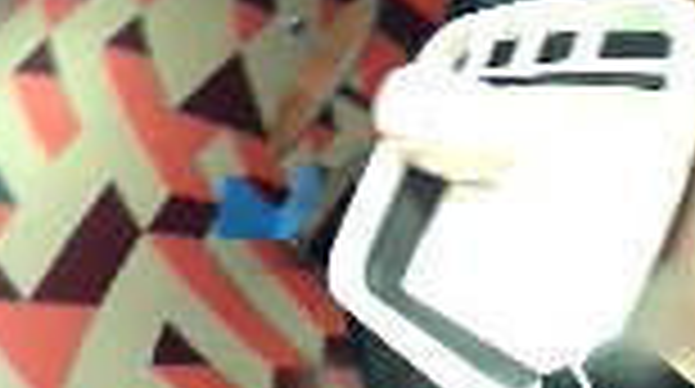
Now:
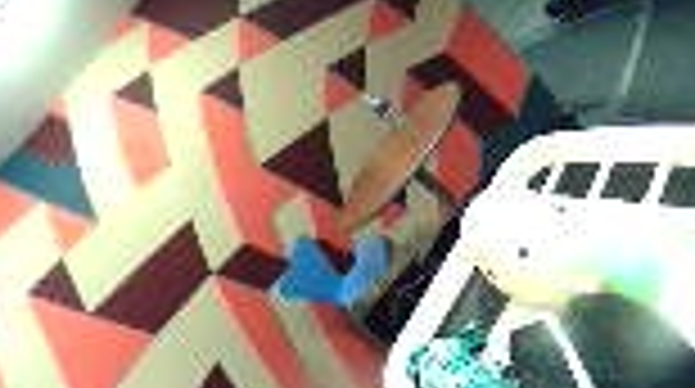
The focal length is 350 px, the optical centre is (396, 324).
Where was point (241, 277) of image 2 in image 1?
[173, 228]
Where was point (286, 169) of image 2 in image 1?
[204, 108]
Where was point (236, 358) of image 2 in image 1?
[185, 312]
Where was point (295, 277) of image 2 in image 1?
[230, 218]
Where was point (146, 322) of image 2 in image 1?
[87, 296]
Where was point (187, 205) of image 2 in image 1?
[106, 166]
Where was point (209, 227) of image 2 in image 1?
[133, 185]
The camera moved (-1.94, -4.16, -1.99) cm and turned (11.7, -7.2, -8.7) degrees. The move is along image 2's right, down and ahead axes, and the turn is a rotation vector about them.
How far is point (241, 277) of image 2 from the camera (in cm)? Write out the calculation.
Same point in image 1: (173, 228)
Lens distortion: too large to triangulate
Estimated depth: about 208.0 cm
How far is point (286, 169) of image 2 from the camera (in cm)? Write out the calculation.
Same point in image 1: (204, 108)
Lens distortion: too large to triangulate
Estimated depth: about 203.4 cm
